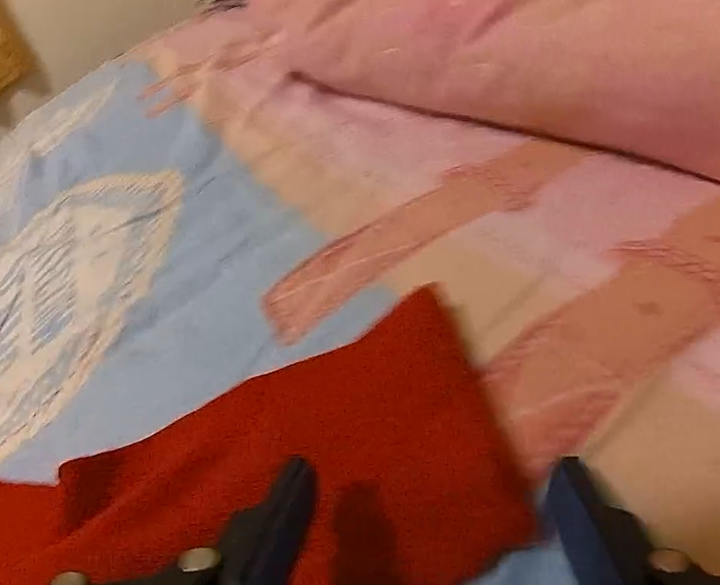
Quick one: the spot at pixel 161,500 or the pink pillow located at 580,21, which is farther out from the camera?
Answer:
pink pillow located at 580,21
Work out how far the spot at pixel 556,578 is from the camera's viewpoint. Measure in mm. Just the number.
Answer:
97
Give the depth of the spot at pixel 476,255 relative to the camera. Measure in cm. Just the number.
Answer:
20.8
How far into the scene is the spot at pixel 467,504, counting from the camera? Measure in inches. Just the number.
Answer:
4.6
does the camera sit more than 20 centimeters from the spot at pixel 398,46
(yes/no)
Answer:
Yes.
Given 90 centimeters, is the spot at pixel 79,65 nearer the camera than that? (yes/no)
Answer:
No.
